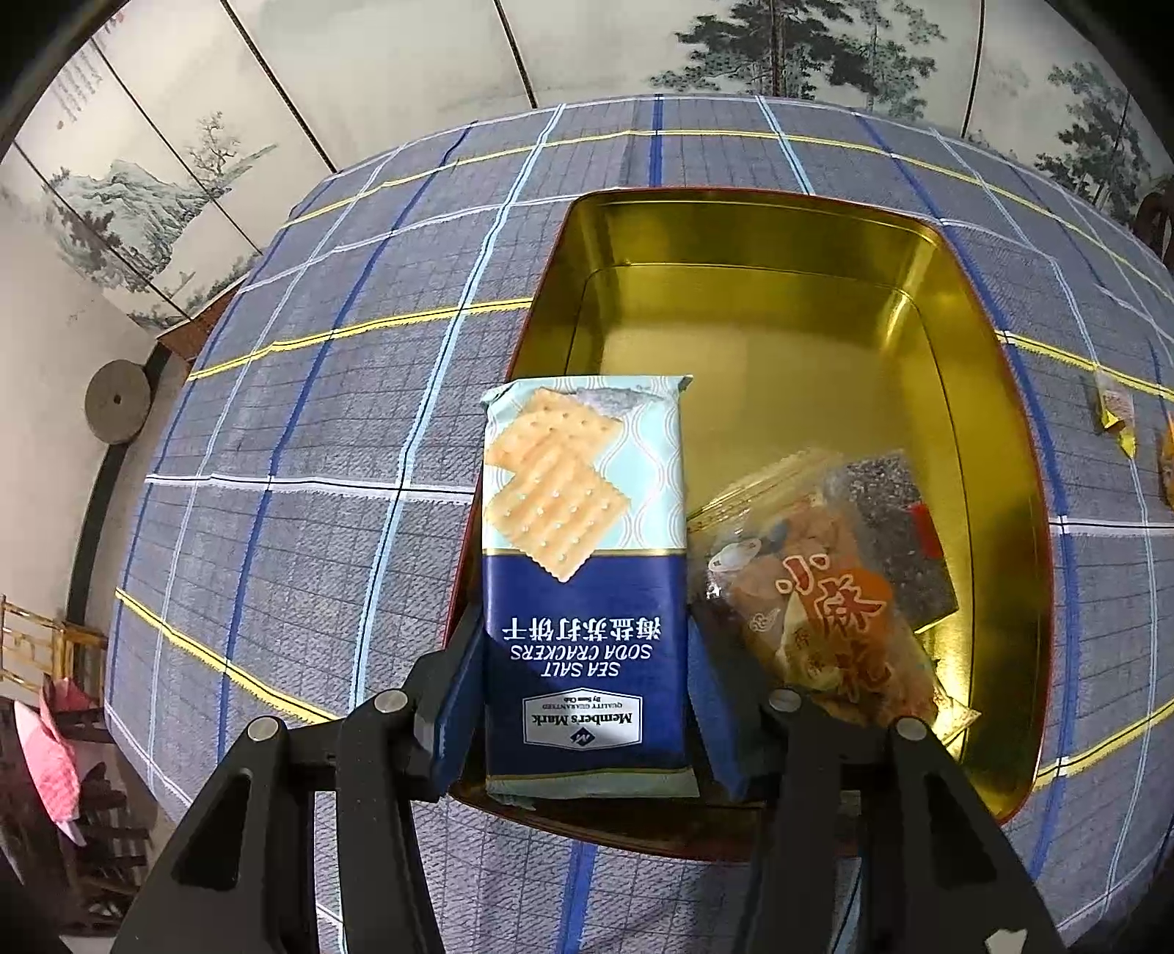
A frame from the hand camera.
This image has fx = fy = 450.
Measured from the camera, the blue-and-pale-green soda cracker packet near (585, 485) is 11 centimeters away.
Width-wise, the blue-and-pale-green soda cracker packet near (585, 485) comes in at 5 centimeters.
